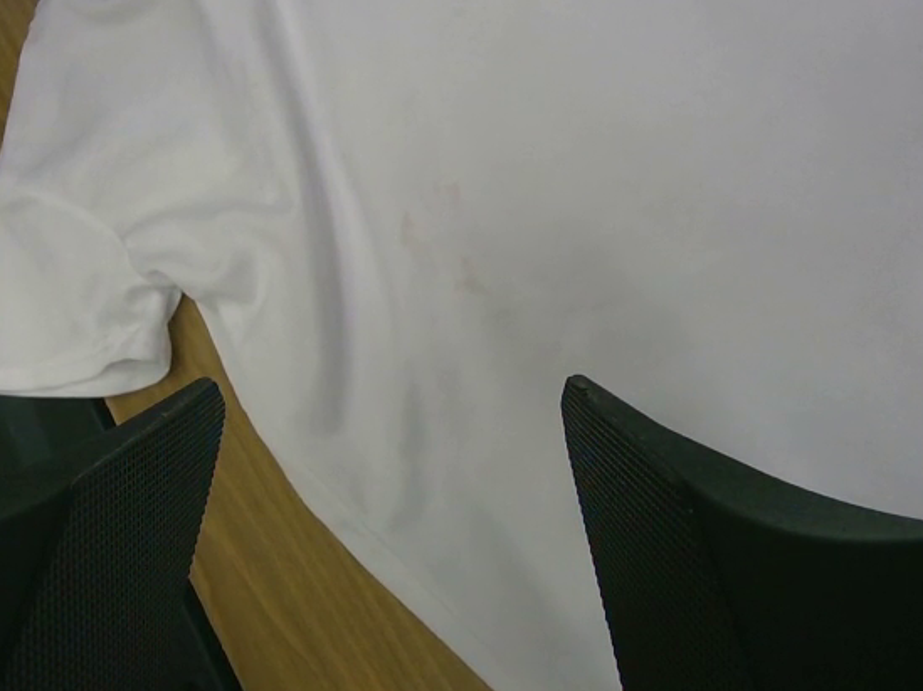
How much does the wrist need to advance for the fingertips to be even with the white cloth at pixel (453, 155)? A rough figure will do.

0.16 meters

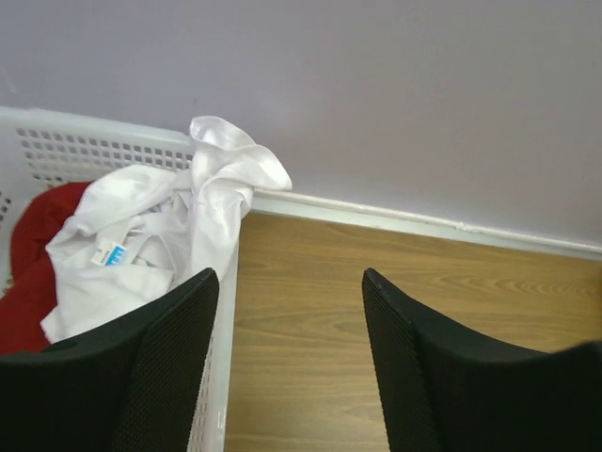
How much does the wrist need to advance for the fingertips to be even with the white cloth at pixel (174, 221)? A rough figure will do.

0.16 meters

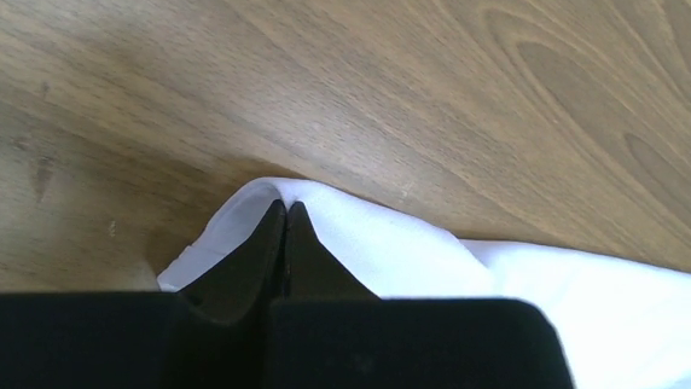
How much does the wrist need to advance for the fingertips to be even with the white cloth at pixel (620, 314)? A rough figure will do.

0.02 meters

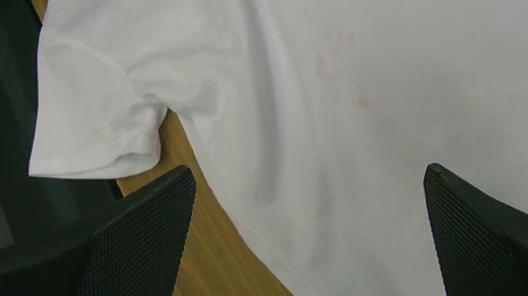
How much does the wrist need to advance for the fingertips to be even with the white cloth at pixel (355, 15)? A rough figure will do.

0.16 meters

